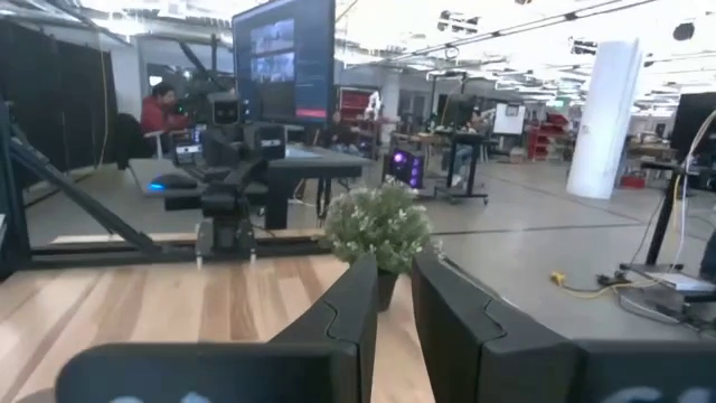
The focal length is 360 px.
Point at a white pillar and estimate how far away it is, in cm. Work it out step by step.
Location: (620, 55)
Edge pixels: (587, 196), (623, 40)
Size in pixels = √((623 − 587)² + (196 − 40)²) = 160 px
Actual size ≈ 209.0 cm
Distance = focal length × actual size ÷ size in pixels = 360 × 209.0 ÷ 160 = 470.2 cm
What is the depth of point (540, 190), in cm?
581.0
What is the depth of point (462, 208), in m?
4.669
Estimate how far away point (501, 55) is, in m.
5.487
